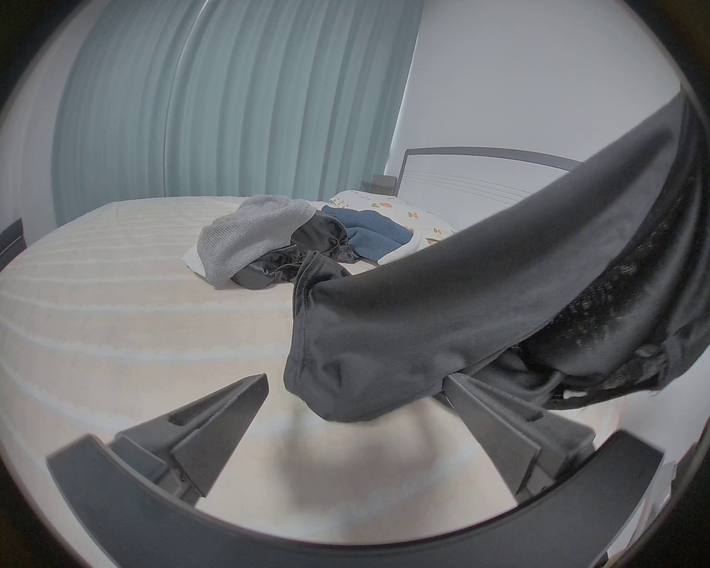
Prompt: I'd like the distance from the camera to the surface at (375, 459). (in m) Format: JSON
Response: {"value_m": 0.110}

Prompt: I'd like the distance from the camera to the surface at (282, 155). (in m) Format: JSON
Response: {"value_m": 1.150}

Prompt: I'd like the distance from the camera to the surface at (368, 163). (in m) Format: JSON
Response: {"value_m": 1.415}

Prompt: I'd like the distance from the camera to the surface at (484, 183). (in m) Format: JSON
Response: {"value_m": 0.619}

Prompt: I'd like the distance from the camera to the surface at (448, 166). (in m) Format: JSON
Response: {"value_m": 0.793}

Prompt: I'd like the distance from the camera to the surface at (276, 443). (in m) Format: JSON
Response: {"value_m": 0.108}

